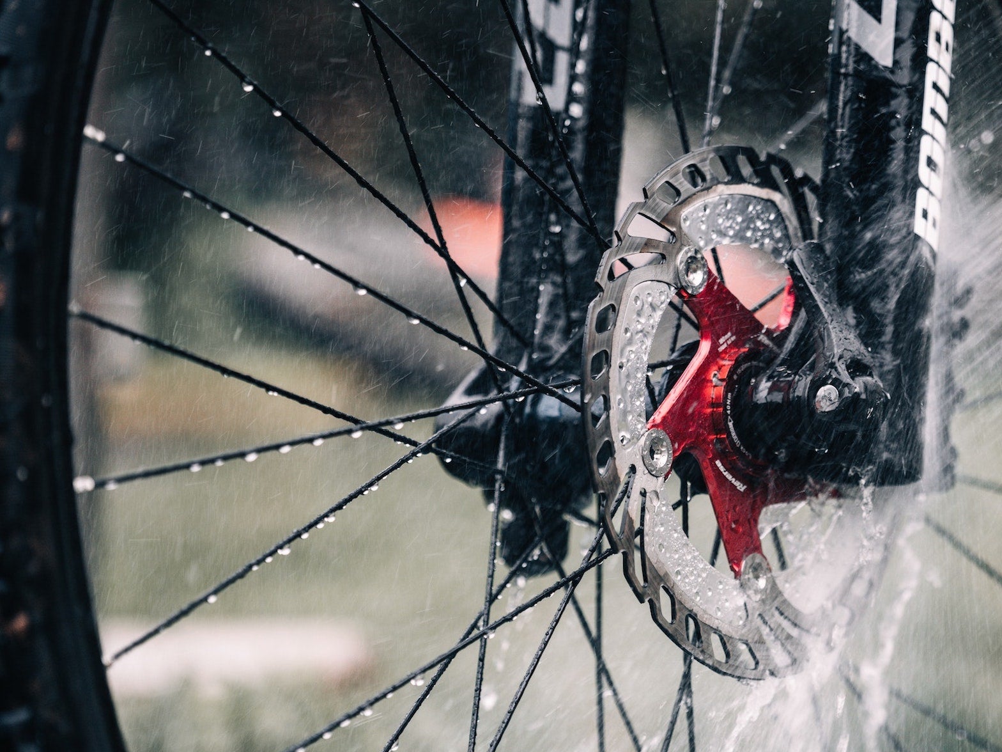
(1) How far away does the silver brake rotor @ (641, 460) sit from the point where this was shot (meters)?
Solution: 0.551
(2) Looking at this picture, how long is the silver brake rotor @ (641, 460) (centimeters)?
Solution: 19.0
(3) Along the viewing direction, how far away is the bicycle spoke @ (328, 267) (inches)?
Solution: 22.5
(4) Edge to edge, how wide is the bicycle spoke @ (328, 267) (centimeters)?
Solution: 0.2
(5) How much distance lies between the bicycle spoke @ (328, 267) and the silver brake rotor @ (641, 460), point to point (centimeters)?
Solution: 13.8
